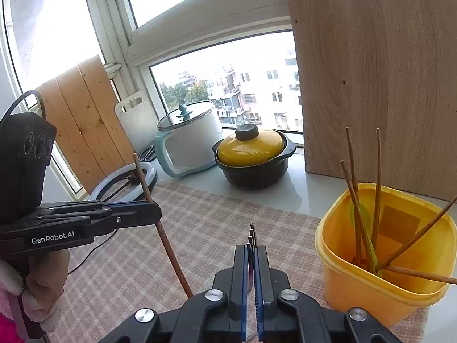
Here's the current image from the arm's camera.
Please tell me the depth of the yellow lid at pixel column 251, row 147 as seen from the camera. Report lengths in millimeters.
Looks like 443 millimeters.
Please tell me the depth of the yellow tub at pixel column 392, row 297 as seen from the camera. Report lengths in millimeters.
Looks like 135 millimeters.
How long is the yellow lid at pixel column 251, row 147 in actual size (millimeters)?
I'd guess 140 millimeters.
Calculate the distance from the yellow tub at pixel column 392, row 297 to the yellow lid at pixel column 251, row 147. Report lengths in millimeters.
Approximately 369 millimeters.
